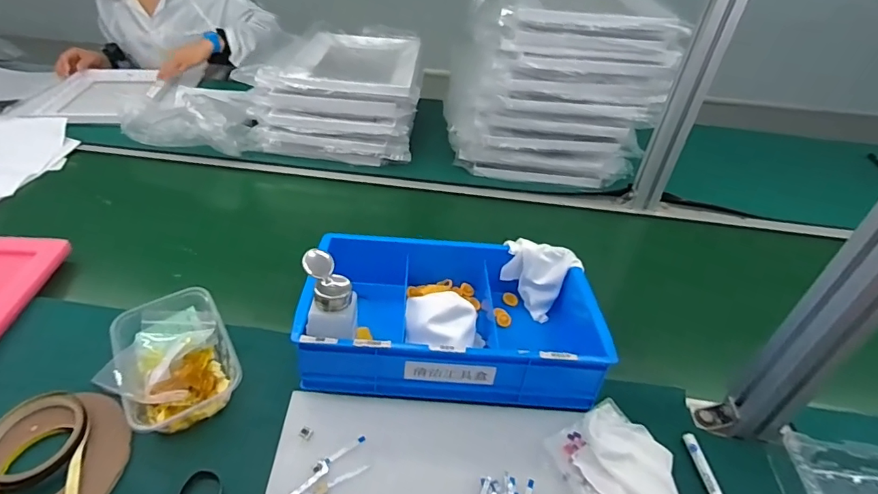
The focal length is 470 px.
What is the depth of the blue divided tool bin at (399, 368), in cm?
59.6
